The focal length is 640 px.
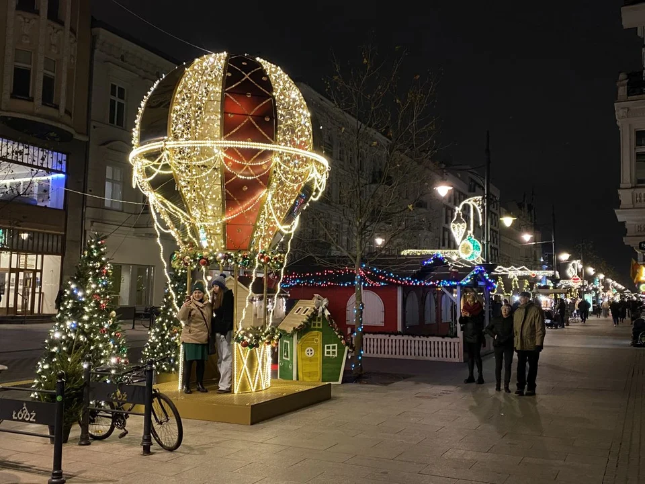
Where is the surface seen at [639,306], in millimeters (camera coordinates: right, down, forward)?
(15942, 3256, 32312)

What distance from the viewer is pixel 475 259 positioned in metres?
24.7

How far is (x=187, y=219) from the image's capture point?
1045cm

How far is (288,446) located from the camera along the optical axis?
293 inches

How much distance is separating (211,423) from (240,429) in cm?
60

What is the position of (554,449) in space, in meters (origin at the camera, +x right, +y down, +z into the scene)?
(2.70, 2.41, 7.50)

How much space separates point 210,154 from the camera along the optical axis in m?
9.95

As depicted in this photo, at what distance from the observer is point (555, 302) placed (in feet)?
150

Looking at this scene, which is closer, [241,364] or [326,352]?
[241,364]

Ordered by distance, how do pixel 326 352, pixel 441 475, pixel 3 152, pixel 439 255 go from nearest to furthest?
pixel 441 475
pixel 326 352
pixel 439 255
pixel 3 152

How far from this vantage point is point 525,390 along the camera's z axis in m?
12.1

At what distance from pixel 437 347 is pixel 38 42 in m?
19.2

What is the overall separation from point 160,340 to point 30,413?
5.13 m

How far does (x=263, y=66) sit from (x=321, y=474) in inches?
261

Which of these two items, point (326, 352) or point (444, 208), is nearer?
point (326, 352)

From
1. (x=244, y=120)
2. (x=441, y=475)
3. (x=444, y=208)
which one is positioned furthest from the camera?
(x=444, y=208)

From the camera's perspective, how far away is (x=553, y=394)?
11.8m

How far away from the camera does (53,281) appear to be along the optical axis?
2747cm

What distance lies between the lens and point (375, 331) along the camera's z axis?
20.1 metres

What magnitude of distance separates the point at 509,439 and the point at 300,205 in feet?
17.3

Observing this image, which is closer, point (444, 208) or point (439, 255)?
point (439, 255)

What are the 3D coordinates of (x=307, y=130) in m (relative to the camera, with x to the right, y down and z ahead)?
(-0.25, -1.85, 10.66)

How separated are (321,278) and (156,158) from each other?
37.5ft
